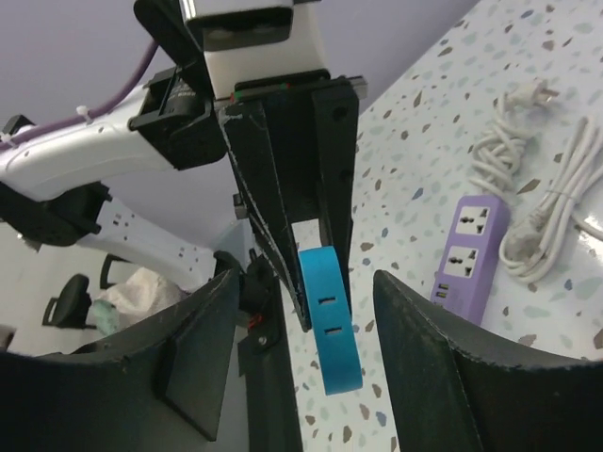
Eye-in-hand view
- max dimension of the blue plug near (332, 326): 2.4 inches
- the blue plug near (332, 326) grip opening: 0.6 inches
- the blue plug near (332, 326) depth from viewpoint: 5.9 inches
